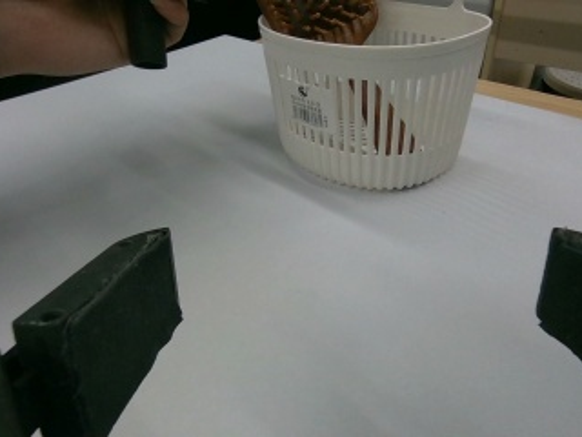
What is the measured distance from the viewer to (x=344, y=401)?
16.6cm

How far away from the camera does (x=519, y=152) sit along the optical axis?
0.305m

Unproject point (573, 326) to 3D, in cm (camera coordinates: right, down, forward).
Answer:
(5.8, 2.2, 7.7)

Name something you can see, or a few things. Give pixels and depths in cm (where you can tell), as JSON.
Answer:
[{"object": "basket", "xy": [373, 117], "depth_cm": 24.4}, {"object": "hairbrush", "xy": [319, 17]}]

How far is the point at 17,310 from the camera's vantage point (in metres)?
0.226

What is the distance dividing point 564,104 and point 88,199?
18.46 inches

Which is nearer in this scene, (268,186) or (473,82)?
(473,82)

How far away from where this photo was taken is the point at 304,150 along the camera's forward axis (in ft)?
0.942

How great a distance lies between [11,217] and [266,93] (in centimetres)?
26.4

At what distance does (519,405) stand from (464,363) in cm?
2.6

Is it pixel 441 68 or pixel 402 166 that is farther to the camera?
pixel 402 166

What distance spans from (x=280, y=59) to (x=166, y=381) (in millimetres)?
198

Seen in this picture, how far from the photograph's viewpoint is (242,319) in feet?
0.674

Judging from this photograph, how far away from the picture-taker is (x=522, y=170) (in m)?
0.285

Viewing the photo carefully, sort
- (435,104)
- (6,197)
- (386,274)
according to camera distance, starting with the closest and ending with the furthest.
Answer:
1. (386,274)
2. (435,104)
3. (6,197)

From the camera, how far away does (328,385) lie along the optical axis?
0.567ft

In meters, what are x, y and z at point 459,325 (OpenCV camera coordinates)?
(0.083, 0.052, 0.188)

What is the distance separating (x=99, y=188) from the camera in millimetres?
318
